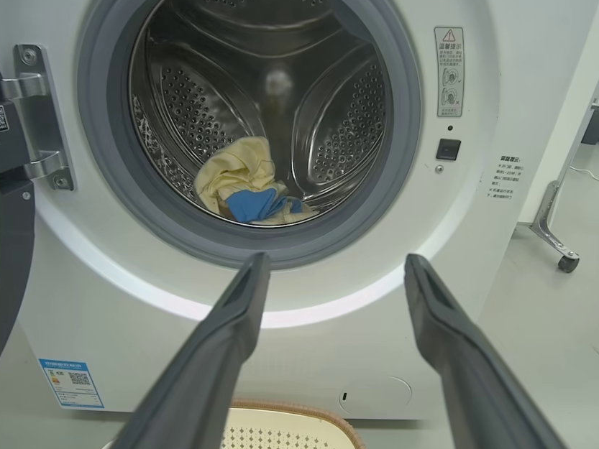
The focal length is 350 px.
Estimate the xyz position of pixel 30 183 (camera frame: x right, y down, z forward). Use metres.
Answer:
(-0.238, -0.036, 0.330)

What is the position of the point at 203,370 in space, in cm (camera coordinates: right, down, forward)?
(-1.9, 2.9, 7.2)

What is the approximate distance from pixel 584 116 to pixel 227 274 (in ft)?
3.71

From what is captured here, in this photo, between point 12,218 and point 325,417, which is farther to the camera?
point 325,417

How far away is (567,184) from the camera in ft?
5.64

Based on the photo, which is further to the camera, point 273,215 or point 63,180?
point 273,215

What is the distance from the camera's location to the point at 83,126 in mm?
342

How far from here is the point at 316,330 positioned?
1.459ft

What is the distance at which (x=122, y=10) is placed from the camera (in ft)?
0.96

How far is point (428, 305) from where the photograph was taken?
81 millimetres

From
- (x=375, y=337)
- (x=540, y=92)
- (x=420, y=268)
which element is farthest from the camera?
(x=375, y=337)

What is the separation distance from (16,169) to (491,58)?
42.4 cm

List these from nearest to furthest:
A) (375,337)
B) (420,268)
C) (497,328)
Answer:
(420,268) → (375,337) → (497,328)

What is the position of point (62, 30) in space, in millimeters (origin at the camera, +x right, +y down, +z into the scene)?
(-199, -164, 303)

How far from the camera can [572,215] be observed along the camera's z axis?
1.38m

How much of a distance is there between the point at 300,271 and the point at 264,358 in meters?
0.14

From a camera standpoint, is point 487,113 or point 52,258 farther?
point 52,258

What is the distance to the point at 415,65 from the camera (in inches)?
11.77

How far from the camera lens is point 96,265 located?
0.41 m

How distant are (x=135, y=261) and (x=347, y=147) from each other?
38.0 cm

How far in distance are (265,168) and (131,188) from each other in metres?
0.19

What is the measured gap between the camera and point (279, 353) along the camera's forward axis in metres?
0.47

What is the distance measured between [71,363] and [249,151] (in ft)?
1.21
